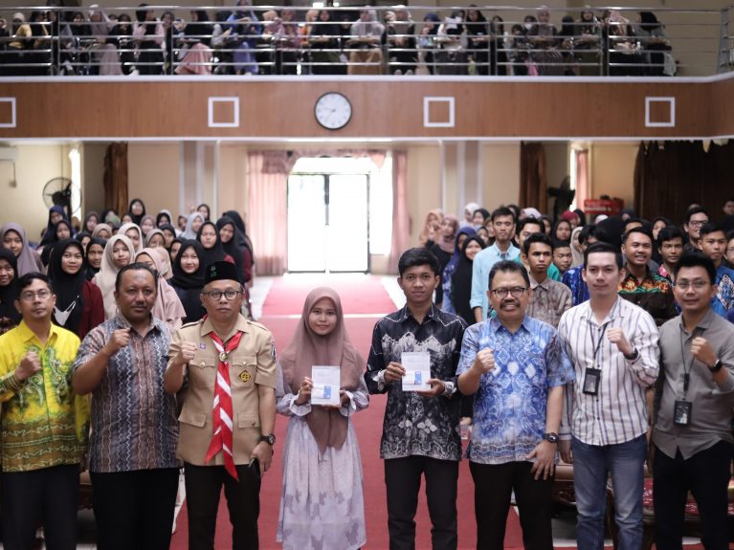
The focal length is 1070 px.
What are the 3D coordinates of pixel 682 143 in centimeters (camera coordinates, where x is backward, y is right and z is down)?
(-1661, 488, -202)

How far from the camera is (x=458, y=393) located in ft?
14.7

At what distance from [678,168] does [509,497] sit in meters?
13.1

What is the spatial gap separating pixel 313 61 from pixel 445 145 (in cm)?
252

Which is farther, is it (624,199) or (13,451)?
(624,199)

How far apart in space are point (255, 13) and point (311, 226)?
651 centimetres

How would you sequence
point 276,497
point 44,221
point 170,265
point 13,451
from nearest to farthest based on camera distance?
point 13,451
point 276,497
point 170,265
point 44,221

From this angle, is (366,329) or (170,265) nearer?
(170,265)

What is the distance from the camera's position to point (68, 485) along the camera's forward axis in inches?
171

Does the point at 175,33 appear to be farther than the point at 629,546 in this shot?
Yes

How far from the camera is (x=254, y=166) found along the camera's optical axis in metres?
21.6

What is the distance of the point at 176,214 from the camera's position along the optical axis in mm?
19368

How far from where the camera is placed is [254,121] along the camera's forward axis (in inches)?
626

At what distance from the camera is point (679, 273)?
4.44 m

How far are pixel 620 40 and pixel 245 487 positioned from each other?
534 inches

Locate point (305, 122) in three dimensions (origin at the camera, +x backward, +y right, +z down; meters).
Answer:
(-15.96, -0.91, -2.26)

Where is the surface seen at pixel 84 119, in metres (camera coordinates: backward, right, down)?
(-15.80, -4.16, -2.30)

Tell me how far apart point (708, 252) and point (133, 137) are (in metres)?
11.1

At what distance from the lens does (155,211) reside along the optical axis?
19537mm

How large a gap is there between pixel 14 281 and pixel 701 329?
4.15 metres

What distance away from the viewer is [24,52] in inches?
600

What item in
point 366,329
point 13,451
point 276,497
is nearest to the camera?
point 13,451

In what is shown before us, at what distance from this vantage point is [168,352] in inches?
172
